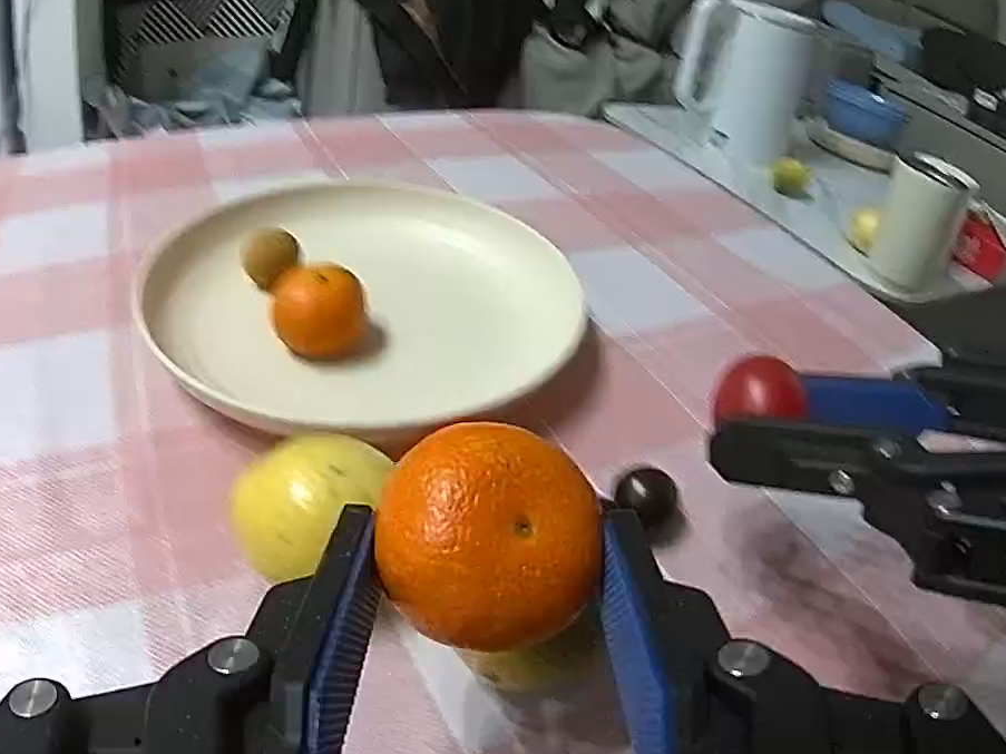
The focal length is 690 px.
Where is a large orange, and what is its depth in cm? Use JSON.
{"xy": [484, 549], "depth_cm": 9.6}
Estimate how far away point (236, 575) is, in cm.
19.2
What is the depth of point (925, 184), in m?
0.55
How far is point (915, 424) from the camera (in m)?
0.17
